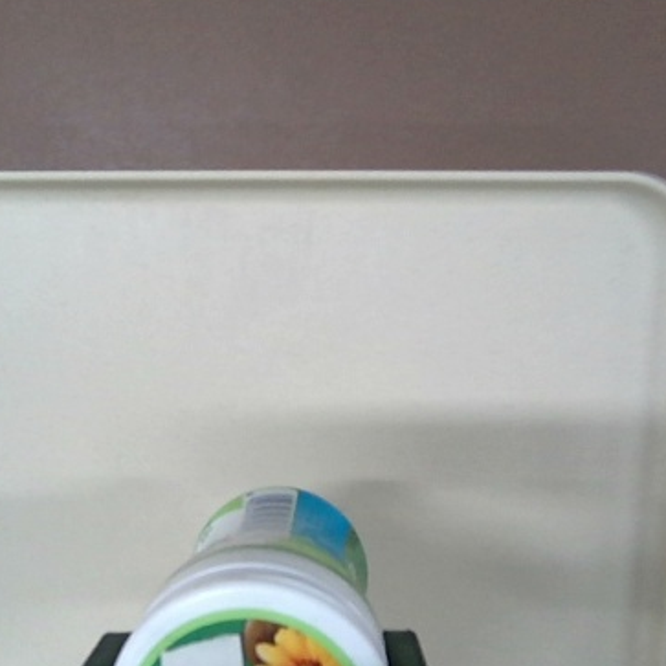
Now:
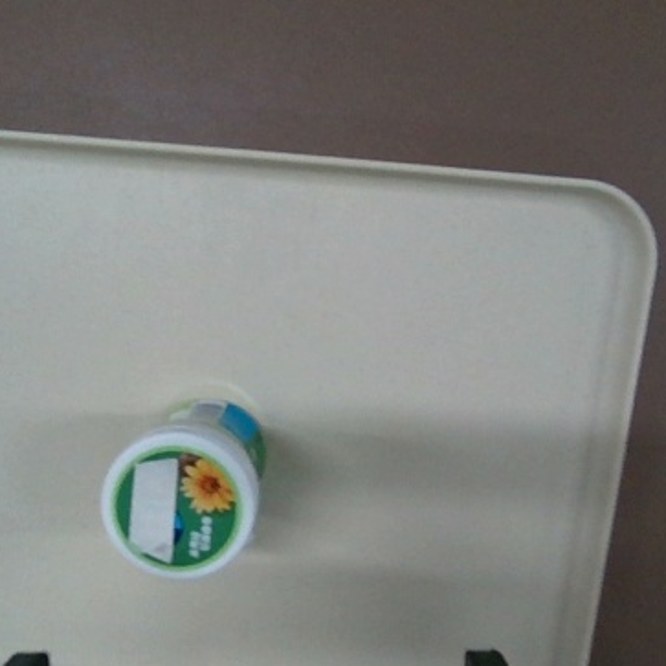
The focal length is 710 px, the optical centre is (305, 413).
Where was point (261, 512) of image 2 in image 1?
hidden
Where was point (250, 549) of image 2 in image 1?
hidden
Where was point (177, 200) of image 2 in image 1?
[153, 234]
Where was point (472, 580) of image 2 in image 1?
[522, 637]
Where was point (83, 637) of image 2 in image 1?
out of view
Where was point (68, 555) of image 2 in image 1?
[63, 640]
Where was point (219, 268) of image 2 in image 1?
[206, 307]
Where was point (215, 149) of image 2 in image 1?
[191, 173]
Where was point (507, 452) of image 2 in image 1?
[551, 489]
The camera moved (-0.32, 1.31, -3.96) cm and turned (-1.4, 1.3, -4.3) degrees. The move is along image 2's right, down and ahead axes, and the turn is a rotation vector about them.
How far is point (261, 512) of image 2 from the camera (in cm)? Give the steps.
Match in image 1: hidden, so can't triangulate
Depth ~ 33.5 cm
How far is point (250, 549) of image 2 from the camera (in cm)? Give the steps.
Match in image 1: hidden, so can't triangulate
Depth ~ 33.8 cm
